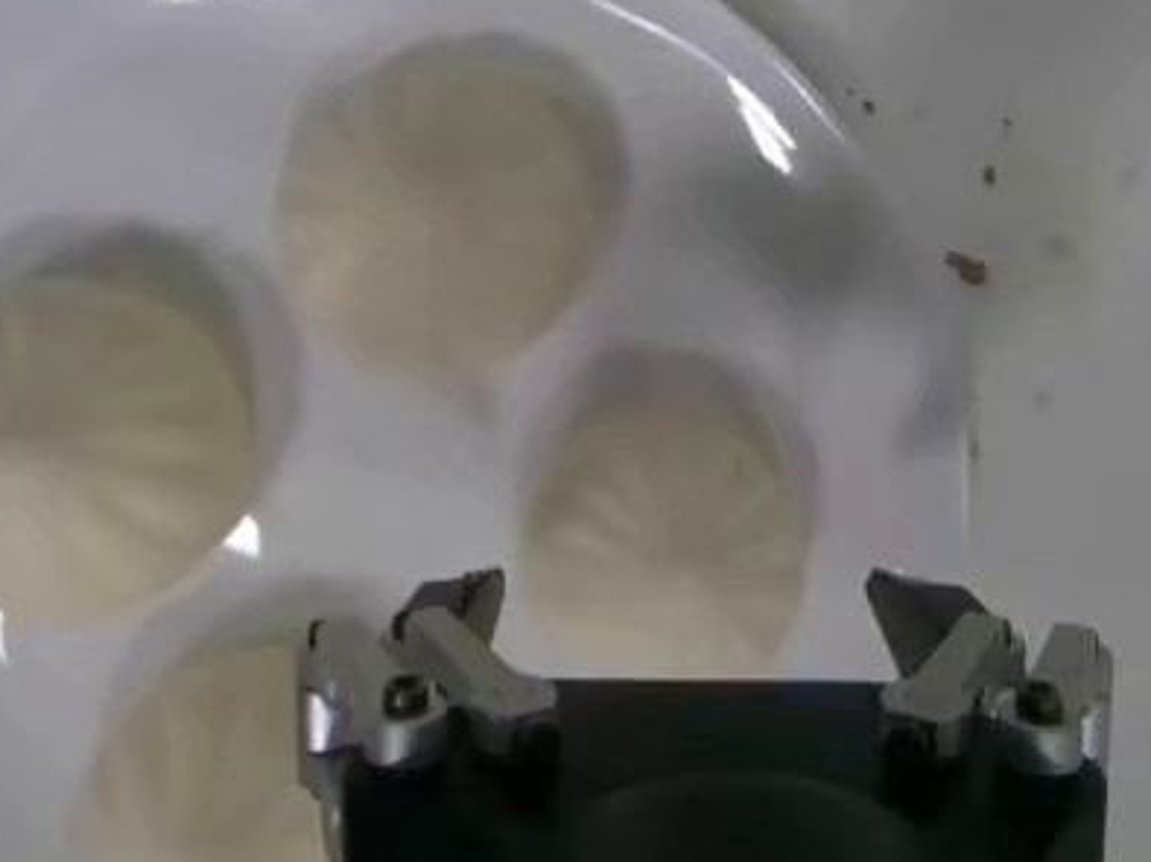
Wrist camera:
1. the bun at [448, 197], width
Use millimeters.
85
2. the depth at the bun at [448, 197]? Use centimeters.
26.0
